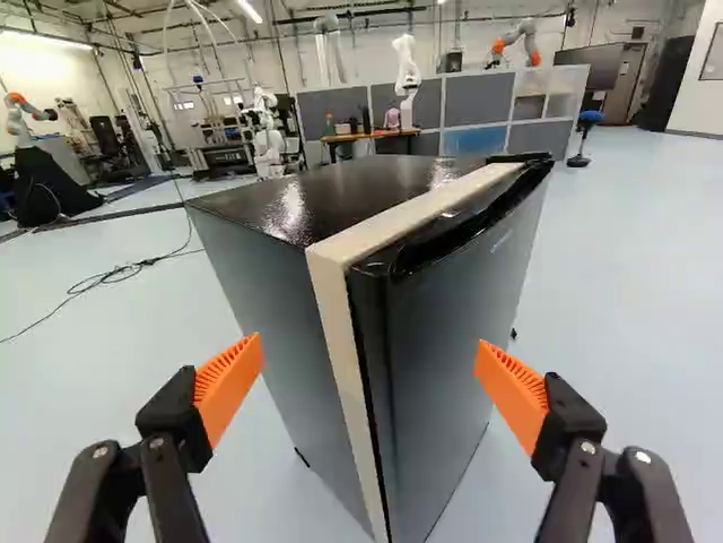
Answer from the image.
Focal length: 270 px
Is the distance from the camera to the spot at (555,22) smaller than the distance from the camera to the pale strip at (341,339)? No.
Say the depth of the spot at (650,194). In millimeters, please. 2670 mm.
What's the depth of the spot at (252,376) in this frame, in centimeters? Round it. 17 cm.
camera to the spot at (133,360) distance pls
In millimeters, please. 1275 mm.
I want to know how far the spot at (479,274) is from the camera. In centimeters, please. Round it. 34 cm.
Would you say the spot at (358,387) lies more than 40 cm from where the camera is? No.
